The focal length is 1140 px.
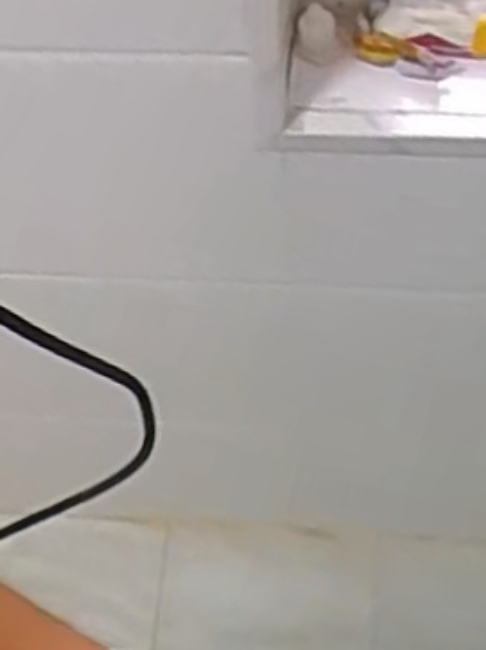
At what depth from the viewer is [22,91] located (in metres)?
0.928

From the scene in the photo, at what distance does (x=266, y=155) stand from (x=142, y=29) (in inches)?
6.06

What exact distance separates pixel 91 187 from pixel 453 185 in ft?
1.067

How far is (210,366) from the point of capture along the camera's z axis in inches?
49.02

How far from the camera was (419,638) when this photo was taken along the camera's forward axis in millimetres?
1563

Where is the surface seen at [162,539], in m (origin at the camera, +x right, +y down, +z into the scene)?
(-0.116, 0.307, 1.633)

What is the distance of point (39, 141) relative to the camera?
3.236 feet

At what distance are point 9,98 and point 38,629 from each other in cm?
61.8

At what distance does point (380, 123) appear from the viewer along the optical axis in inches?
35.92

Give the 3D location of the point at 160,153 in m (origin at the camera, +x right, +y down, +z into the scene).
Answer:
(-0.071, -0.148, 0.982)

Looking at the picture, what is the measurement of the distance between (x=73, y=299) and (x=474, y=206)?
0.419 m

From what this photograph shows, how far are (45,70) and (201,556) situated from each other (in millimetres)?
906

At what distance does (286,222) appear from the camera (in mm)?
1031

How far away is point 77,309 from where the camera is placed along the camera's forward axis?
3.831ft

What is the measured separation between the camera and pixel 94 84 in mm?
911

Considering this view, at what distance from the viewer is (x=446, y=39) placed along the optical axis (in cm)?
91.7

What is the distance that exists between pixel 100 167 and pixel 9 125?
8.8cm

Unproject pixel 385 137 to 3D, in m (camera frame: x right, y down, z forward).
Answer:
(0.115, -0.151, 0.916)
